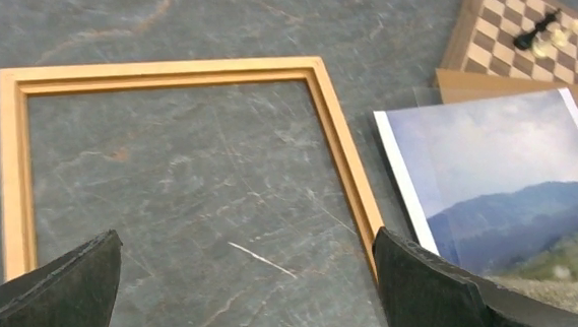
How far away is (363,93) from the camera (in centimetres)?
54.1

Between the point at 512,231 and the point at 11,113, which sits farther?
the point at 512,231

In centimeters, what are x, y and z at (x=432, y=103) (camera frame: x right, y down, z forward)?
(16.9, -7.1, 54.4)

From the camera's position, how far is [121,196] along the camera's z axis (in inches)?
15.26

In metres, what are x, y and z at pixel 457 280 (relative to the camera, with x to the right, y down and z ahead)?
(0.037, 0.026, 0.099)

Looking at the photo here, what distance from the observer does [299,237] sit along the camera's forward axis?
1.399 ft

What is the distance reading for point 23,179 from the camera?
0.36 m

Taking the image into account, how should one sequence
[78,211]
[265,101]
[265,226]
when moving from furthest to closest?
[265,101] → [265,226] → [78,211]

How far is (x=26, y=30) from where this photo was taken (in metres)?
0.43

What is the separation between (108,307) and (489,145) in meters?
0.50

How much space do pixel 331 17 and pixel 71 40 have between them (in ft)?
1.04

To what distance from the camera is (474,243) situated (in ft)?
1.55

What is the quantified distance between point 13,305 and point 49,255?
30.6 centimetres

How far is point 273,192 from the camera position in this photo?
1.443ft

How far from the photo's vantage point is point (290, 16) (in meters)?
0.56

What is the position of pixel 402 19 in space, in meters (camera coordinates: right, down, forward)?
(0.154, -0.197, 0.628)

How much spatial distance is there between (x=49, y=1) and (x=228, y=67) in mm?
204

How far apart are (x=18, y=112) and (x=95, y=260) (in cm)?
33.5

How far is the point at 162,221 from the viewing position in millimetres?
389

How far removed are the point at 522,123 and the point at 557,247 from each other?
0.506 feet

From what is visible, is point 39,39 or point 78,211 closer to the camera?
point 78,211

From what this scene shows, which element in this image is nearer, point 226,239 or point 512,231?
point 226,239

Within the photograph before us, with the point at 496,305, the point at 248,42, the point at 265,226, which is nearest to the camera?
the point at 496,305
